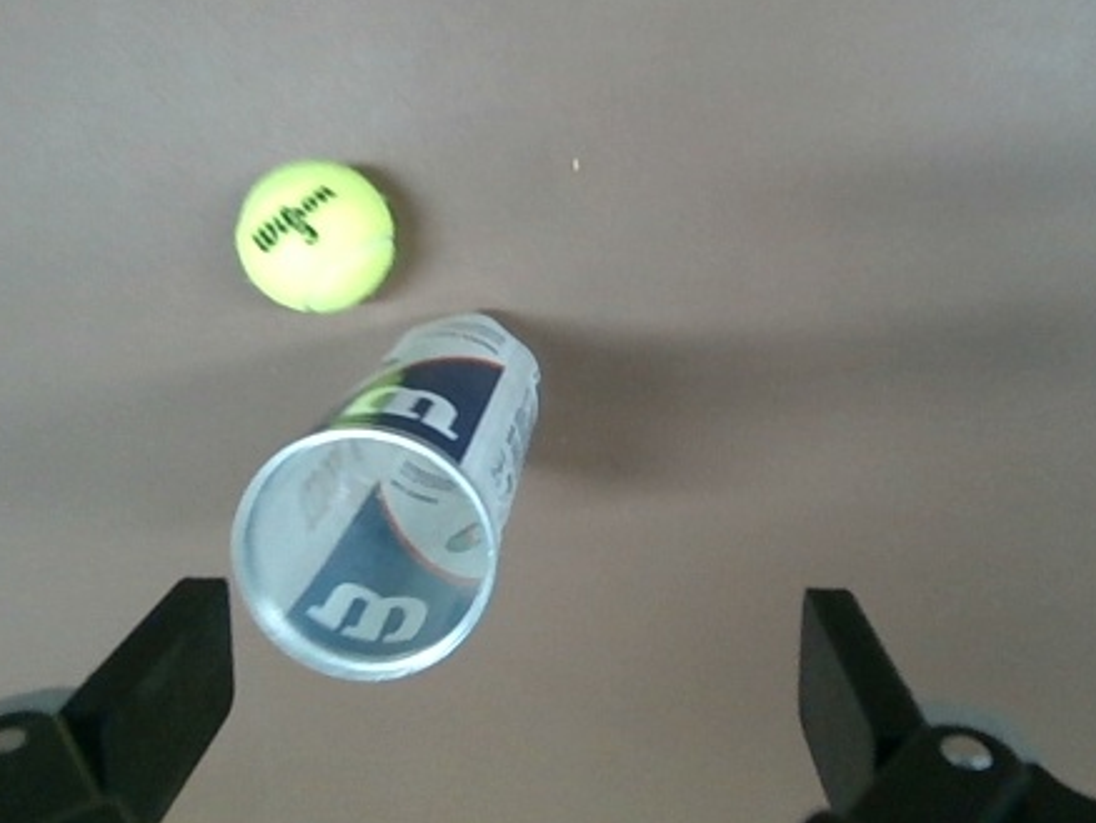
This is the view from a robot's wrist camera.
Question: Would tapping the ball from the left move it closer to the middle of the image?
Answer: Yes.

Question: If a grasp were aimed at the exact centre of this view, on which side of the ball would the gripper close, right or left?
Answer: Right.

